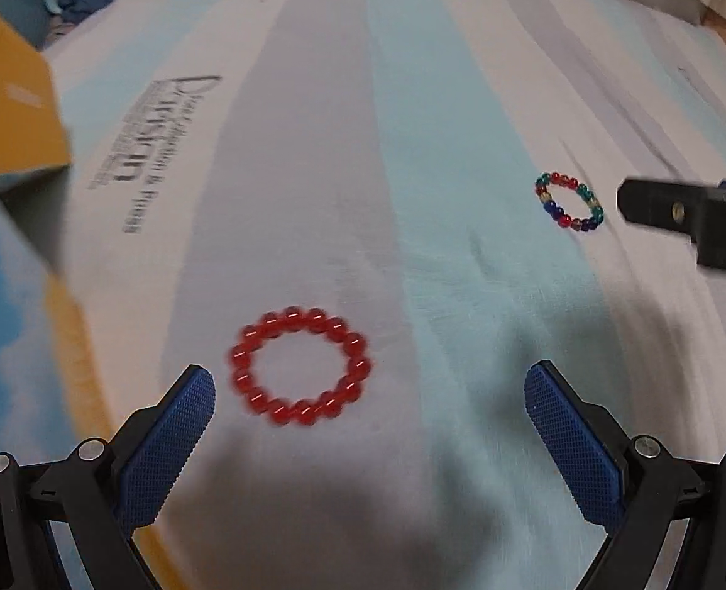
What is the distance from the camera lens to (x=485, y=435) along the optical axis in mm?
196

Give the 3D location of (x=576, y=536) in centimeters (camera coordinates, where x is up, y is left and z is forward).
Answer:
(-14.1, -11.9, 16.3)

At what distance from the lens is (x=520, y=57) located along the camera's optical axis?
0.45 meters

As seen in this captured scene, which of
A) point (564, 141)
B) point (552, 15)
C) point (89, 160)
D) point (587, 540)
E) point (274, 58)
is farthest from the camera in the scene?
point (552, 15)

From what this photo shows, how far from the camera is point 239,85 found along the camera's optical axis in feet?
1.21

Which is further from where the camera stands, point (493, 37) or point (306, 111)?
point (493, 37)

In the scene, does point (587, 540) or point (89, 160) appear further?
point (89, 160)

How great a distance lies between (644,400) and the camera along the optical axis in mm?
202

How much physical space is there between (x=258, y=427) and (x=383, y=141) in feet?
0.83

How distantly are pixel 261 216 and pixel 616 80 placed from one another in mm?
599

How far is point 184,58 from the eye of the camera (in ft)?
1.37

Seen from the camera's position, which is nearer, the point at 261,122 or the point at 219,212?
the point at 219,212

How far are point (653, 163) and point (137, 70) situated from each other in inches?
26.91

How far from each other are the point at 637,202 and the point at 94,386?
28.8cm

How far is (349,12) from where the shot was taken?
0.50 meters

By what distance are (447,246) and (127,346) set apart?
0.725 ft

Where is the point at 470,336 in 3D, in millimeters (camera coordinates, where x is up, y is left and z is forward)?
(-25, -64, 225)

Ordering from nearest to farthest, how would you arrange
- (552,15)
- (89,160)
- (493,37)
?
1. (89,160)
2. (493,37)
3. (552,15)

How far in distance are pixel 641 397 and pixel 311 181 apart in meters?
0.29

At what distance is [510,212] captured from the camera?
0.921 feet

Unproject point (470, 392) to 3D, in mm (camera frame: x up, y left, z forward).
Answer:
(-56, -60, 208)

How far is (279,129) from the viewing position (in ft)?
1.06

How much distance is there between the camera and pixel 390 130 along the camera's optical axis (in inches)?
12.92
